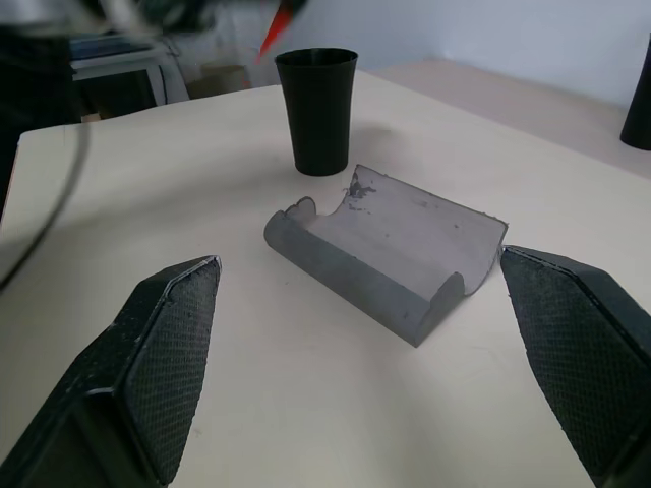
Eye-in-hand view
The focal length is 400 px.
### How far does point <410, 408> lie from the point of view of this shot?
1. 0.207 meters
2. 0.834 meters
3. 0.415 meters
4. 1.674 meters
1

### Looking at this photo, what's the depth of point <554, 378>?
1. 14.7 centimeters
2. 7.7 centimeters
2

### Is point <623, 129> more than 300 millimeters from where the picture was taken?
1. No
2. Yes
2

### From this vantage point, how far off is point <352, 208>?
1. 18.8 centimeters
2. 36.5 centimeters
2

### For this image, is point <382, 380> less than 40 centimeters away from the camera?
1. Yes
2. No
1

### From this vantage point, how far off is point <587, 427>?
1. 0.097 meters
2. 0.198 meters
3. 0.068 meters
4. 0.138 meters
3

